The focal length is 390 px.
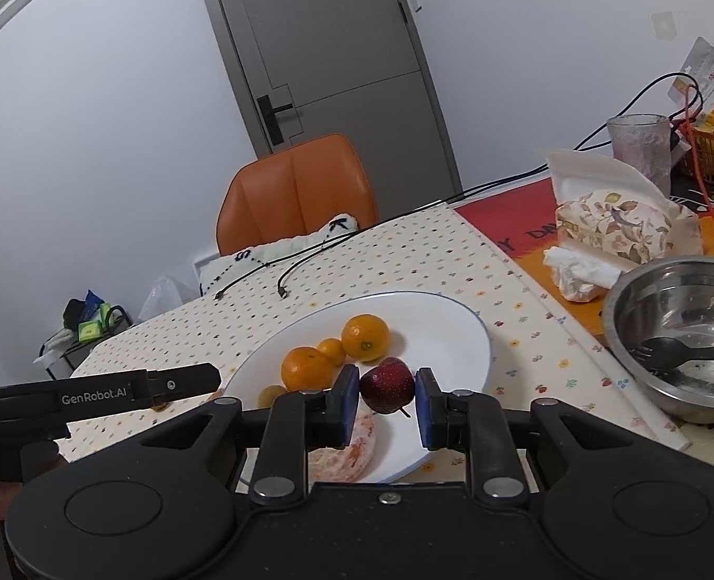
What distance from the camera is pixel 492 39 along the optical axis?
100.3 cm

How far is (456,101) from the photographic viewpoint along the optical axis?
147.5 cm

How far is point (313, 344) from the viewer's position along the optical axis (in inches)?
13.62

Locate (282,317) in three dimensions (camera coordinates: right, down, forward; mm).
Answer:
(-89, 33, 461)

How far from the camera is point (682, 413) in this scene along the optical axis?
14.9cm

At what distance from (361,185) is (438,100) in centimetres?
108.0

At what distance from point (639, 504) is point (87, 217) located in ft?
7.197

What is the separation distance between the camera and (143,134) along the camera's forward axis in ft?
5.089

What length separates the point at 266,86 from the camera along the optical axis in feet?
5.100

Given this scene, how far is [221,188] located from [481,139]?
1176mm

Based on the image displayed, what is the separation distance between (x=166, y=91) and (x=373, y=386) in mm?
1888

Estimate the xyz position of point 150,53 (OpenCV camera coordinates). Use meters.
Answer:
(-1.000, -1.089, 1.399)

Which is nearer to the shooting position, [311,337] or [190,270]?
[311,337]

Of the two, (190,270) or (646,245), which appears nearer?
(646,245)

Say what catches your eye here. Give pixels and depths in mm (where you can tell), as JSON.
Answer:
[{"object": "tissue pack", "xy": [613, 229], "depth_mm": 292}, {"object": "steel bowl", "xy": [640, 302], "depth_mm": 216}, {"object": "peeled tangerine", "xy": [348, 454]}, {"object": "plate", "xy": [431, 311], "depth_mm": 310}, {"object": "dark red fruit", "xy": [387, 385], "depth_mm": 130}]

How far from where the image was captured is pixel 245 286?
61.1 cm

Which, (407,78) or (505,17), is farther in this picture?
(407,78)

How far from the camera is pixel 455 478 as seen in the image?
0.204 meters
